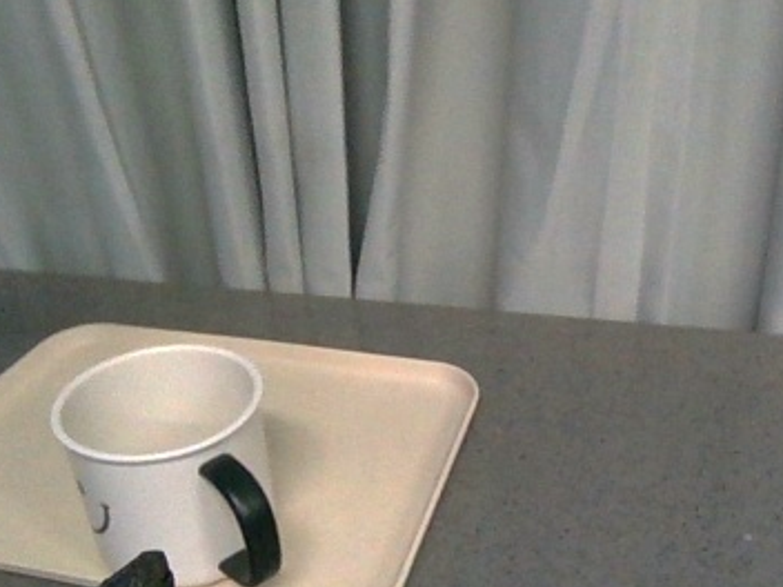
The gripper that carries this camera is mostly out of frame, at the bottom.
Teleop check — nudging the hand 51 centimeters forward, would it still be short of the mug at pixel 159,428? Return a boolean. False
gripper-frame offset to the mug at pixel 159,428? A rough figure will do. It's 17 centimeters left, 18 centimeters down and 31 centimeters forward in the gripper's frame.
